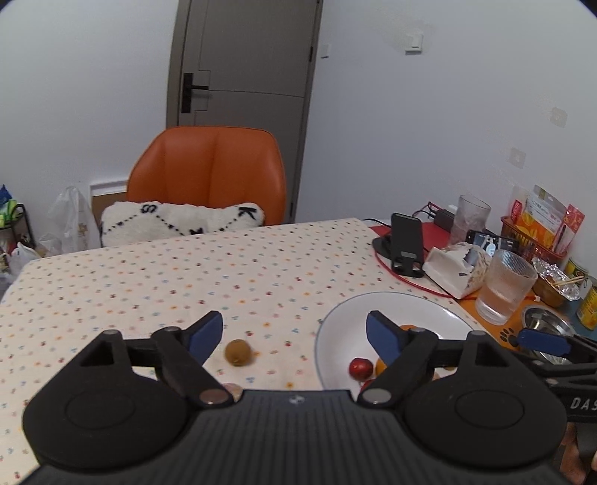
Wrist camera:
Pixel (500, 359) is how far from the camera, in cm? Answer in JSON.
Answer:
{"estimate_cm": 7.1}
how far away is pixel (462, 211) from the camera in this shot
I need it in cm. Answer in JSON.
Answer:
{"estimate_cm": 50.3}
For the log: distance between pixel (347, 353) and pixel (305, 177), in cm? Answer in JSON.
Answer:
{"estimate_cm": 165.3}
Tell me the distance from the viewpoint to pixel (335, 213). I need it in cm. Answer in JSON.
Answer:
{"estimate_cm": 156.4}
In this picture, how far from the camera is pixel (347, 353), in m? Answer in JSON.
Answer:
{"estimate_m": 0.279}
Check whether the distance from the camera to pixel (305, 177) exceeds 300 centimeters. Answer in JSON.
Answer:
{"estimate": false}
